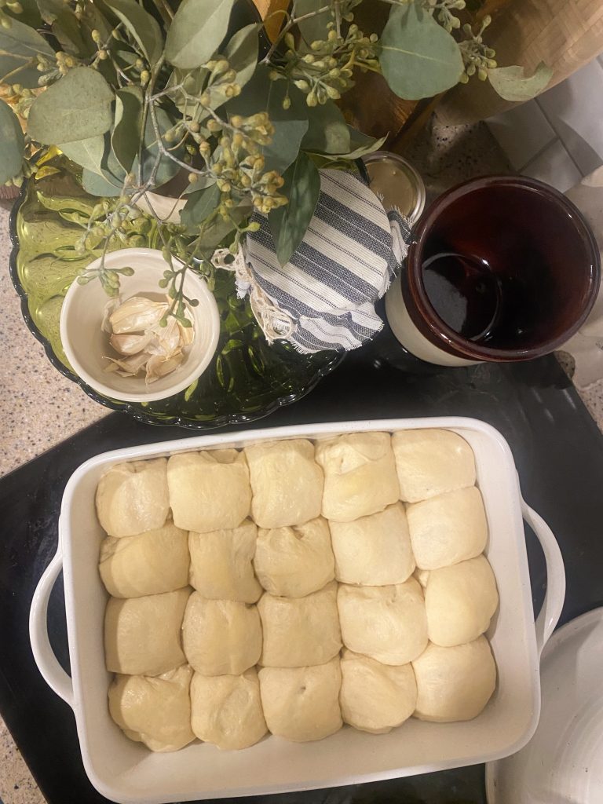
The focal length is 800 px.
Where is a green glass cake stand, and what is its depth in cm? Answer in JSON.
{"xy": [239, 341], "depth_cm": 57.8}
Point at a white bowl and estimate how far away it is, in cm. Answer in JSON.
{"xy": [97, 340], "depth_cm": 51.2}
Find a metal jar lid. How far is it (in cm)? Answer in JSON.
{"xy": [396, 183], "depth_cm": 63.7}
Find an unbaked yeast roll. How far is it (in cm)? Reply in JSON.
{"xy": [383, 621], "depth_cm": 57.9}
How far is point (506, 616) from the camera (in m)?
0.58
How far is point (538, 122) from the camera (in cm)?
61.5
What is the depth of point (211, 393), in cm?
57.6
